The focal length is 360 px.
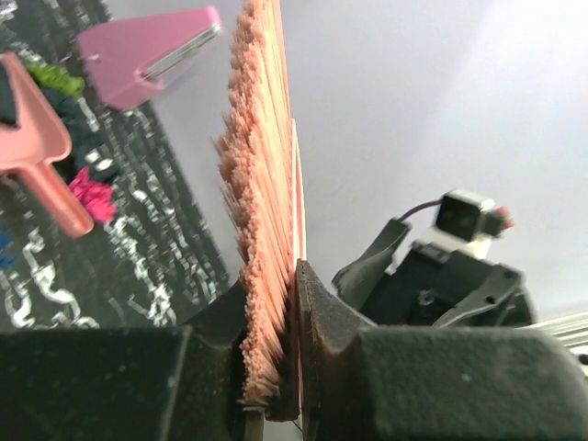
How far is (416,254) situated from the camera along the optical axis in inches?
13.86

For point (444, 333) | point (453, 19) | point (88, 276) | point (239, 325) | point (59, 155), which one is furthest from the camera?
point (453, 19)

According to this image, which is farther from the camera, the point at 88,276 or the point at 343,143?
the point at 343,143

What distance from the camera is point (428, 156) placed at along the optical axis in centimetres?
66.1

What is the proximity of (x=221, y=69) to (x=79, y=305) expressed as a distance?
0.493 meters

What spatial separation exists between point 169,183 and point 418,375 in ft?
2.158

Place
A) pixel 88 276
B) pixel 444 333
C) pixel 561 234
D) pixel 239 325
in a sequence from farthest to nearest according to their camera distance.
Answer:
1. pixel 561 234
2. pixel 88 276
3. pixel 239 325
4. pixel 444 333

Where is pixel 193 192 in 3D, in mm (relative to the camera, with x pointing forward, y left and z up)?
(727, 189, 63)

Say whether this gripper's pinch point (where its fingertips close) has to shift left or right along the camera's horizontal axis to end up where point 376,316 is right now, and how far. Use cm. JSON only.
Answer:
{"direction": "right", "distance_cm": 8.4}

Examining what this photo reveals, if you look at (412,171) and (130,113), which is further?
(412,171)

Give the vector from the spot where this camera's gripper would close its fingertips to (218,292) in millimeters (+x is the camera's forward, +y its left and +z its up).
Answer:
(539, 130, -114)

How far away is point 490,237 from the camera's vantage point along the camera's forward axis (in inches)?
13.50

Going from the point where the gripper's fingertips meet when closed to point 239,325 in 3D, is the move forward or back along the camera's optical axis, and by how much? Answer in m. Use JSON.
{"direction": "back", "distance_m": 0.071}

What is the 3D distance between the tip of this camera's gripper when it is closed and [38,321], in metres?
0.287

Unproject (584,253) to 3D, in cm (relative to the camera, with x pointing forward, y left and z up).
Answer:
(70.4, -58.9, -5.9)

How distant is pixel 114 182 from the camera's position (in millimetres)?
494

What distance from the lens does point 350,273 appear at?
297mm

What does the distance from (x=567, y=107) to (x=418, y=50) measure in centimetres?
27.1

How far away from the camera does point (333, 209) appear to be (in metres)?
0.723

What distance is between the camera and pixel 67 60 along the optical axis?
1.580ft

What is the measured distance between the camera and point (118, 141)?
0.535 metres

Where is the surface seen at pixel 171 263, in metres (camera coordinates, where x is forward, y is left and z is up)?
(0.566, 0.182, -0.062)

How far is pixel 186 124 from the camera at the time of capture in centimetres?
70.5

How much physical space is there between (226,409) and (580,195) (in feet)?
2.688

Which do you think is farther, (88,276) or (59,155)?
(88,276)

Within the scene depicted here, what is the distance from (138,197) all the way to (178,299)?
0.166 m

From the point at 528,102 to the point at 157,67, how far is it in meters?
0.610
